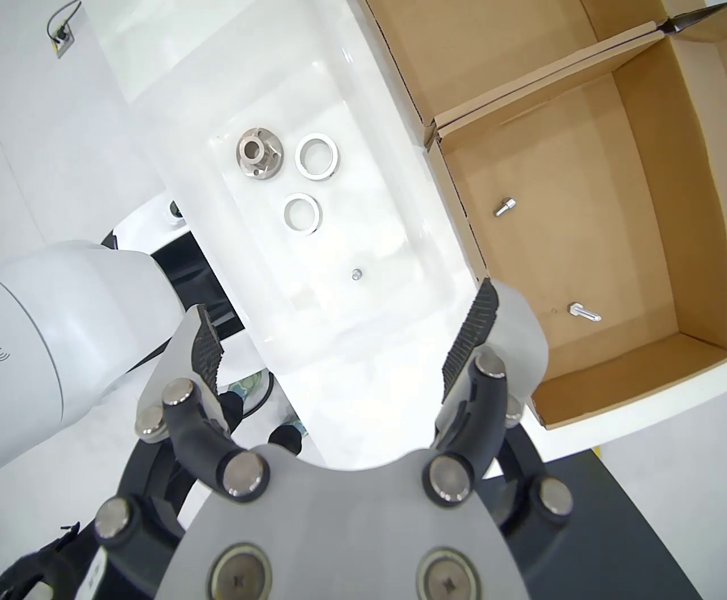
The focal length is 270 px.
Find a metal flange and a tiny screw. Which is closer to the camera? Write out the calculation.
Metal flange: pixel (259, 151), depth ≈ 29.7 cm
Tiny screw: pixel (355, 274), depth ≈ 33.6 cm
Compare the depths: 29.7 < 33.6
Answer: metal flange
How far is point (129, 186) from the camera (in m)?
1.078
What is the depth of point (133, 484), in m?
0.068
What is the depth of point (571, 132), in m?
0.264
